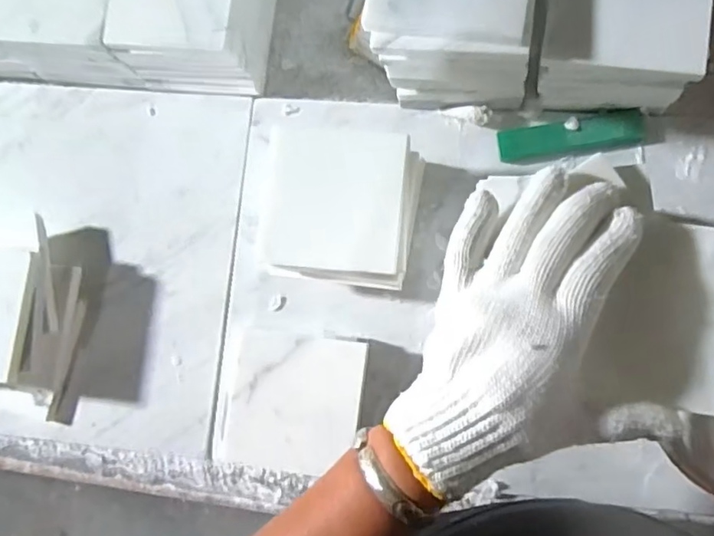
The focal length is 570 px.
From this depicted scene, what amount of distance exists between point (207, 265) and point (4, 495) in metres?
1.255

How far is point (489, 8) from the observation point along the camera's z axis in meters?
0.324

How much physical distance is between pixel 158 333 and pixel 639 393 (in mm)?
383

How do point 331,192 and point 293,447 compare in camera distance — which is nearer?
point 331,192

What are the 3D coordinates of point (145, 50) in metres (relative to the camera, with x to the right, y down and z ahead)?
(-0.165, -0.173, 0.463)

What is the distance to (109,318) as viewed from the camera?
519 millimetres

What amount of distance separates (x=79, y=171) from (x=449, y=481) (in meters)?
0.432

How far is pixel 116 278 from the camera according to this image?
51.9 cm

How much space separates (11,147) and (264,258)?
0.292 metres

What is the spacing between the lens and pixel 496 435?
27.7 cm

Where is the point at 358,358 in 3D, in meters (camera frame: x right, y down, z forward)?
(0.003, 0.069, 0.438)

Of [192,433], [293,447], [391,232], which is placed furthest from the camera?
[192,433]

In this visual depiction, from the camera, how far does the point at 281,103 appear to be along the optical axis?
498 millimetres

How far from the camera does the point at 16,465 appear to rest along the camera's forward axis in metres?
0.547

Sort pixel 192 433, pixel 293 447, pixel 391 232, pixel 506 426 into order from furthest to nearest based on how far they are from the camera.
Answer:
pixel 192 433, pixel 293 447, pixel 391 232, pixel 506 426

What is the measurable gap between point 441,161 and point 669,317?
0.226m

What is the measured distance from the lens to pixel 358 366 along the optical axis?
0.437 meters

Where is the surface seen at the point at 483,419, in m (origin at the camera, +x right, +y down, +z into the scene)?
(0.063, 0.074, 0.276)

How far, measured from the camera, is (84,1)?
45.5 centimetres

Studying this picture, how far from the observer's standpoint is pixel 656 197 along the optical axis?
425mm

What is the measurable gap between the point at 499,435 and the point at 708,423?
0.650 feet

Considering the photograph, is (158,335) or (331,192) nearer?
(331,192)
